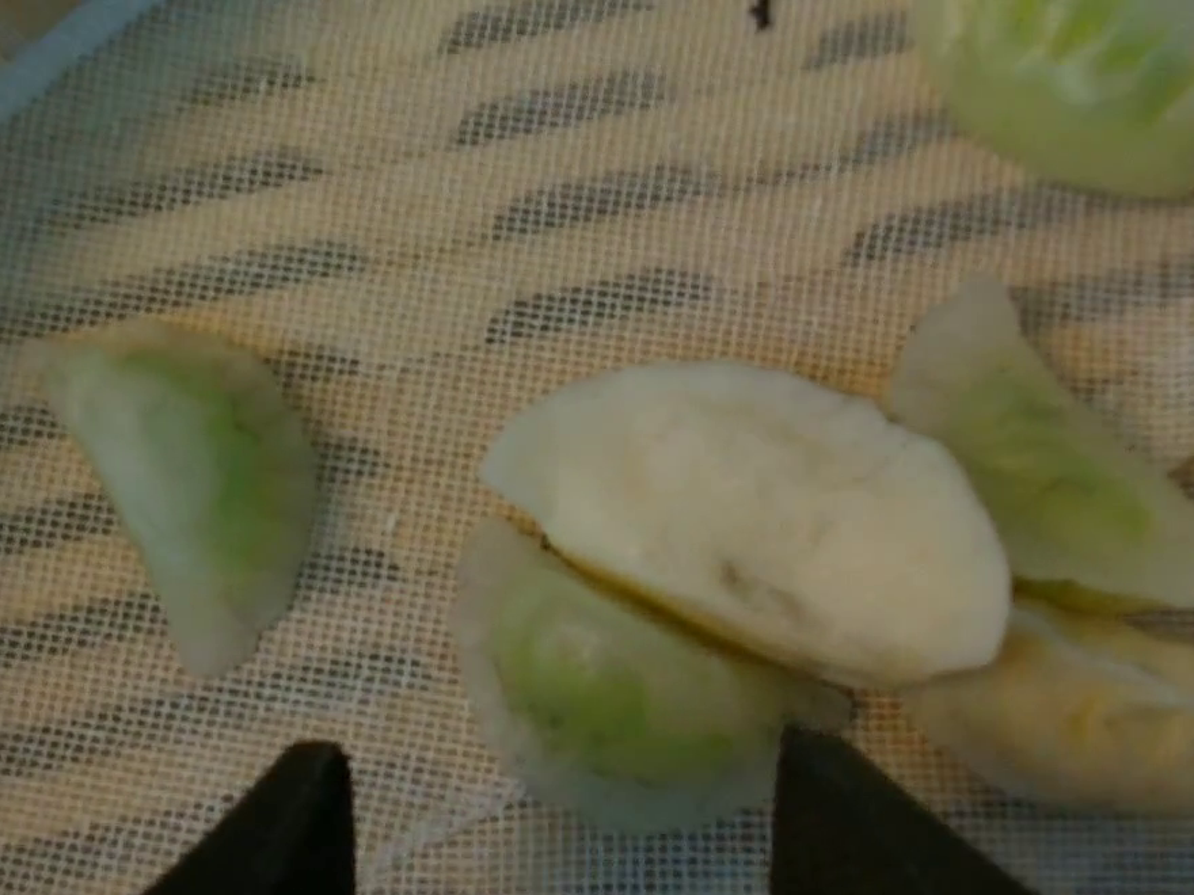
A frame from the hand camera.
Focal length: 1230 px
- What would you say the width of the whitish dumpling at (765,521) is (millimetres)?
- 30 mm
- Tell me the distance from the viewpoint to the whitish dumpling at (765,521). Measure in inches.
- 5.1 in
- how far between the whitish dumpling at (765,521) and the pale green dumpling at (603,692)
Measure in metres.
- 0.025 m
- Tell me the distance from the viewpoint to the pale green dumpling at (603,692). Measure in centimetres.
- 13.4 cm
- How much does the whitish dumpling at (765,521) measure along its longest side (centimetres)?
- 5.5 cm
